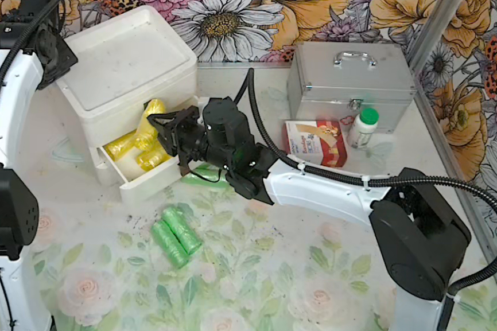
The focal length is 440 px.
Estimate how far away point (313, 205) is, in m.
0.603
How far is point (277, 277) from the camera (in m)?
0.866
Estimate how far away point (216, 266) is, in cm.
87.8
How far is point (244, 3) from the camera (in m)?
1.122
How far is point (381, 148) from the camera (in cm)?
106.3
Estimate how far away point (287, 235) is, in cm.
92.3
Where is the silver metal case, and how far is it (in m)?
(324, 87), 1.002 m
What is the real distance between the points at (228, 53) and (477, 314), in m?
0.819
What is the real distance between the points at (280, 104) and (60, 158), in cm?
57.7
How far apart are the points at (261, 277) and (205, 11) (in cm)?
65.5
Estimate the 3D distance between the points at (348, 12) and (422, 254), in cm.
80.1
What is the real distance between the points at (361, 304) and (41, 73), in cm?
72.7
